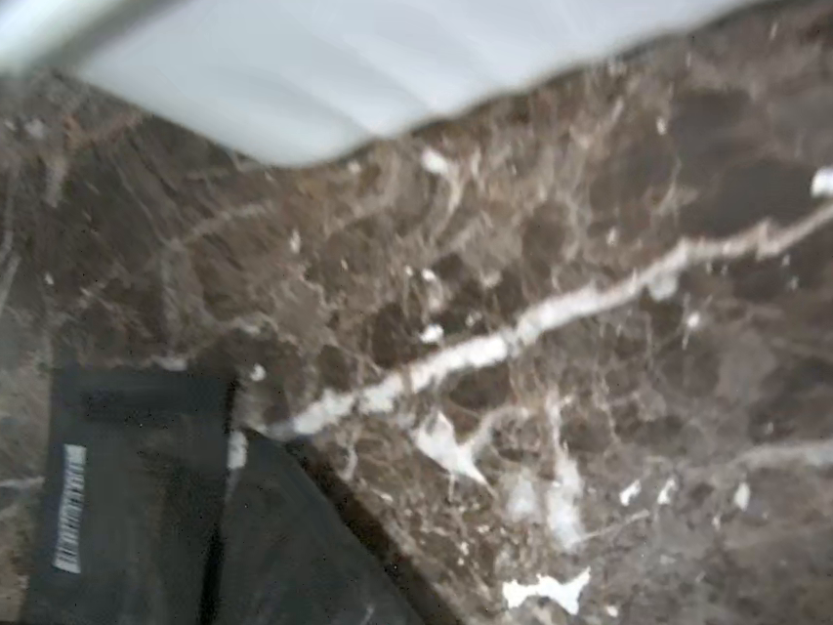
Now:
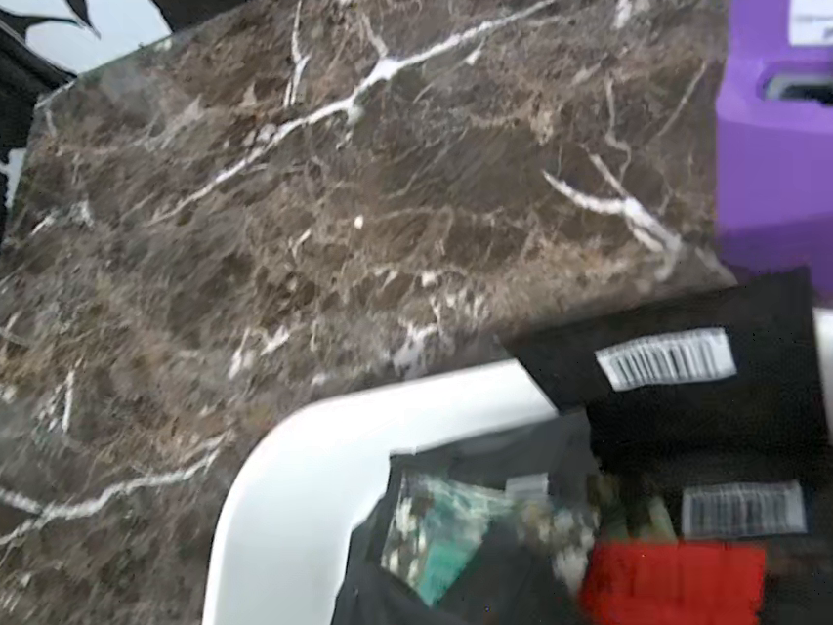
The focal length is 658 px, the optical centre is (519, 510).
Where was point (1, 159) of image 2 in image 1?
out of view
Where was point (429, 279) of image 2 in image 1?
out of view
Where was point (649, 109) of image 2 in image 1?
out of view
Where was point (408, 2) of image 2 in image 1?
out of view
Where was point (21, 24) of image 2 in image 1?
out of view
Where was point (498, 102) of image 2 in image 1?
out of view
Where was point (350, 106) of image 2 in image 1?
out of view
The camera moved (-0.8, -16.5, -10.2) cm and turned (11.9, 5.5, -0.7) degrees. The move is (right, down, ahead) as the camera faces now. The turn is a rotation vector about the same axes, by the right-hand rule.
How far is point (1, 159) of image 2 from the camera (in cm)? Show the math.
In image 1: out of view, so can't triangulate
Depth by eye ≈ 52.6 cm
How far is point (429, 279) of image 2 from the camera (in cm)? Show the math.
In image 1: out of view, so can't triangulate
Depth by eye ≈ 31.2 cm
